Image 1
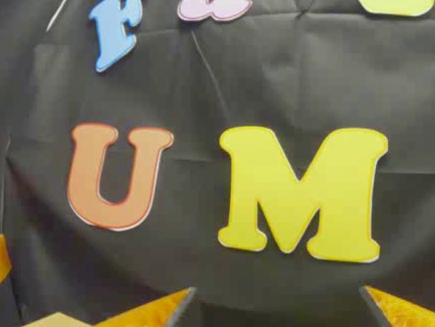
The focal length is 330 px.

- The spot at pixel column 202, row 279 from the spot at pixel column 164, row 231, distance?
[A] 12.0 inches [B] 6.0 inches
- [B] 6.0 inches
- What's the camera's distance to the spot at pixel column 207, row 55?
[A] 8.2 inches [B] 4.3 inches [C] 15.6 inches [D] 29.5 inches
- [D] 29.5 inches
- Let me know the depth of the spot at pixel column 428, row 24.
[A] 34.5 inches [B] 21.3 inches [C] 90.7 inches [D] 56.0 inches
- [B] 21.3 inches
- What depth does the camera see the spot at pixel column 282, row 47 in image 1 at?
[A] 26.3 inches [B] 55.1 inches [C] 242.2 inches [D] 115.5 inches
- [A] 26.3 inches
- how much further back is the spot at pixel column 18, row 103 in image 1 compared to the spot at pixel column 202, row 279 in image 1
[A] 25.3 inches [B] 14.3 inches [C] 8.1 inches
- [C] 8.1 inches
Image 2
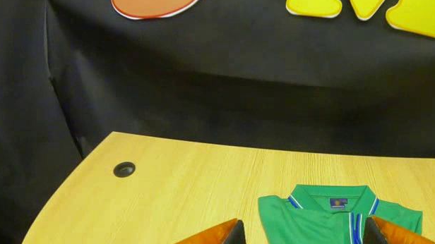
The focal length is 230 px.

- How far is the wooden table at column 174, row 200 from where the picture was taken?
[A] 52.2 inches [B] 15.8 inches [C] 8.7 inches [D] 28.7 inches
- [B] 15.8 inches
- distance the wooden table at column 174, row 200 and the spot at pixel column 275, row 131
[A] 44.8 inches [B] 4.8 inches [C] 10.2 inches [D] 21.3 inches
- [C] 10.2 inches
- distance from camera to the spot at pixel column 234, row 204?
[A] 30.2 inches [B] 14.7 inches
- [B] 14.7 inches
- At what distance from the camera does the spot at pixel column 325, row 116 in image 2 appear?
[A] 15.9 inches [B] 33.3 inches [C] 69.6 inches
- [A] 15.9 inches
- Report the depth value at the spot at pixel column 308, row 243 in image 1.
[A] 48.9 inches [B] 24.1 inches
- [B] 24.1 inches
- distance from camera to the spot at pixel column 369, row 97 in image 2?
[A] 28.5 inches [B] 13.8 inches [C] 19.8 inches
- [B] 13.8 inches
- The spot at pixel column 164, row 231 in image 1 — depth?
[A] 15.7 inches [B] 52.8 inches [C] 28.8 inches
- [C] 28.8 inches
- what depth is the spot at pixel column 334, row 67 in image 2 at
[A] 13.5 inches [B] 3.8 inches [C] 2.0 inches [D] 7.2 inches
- [A] 13.5 inches
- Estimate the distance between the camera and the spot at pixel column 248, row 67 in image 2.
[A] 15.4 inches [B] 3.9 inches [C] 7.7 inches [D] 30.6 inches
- [A] 15.4 inches
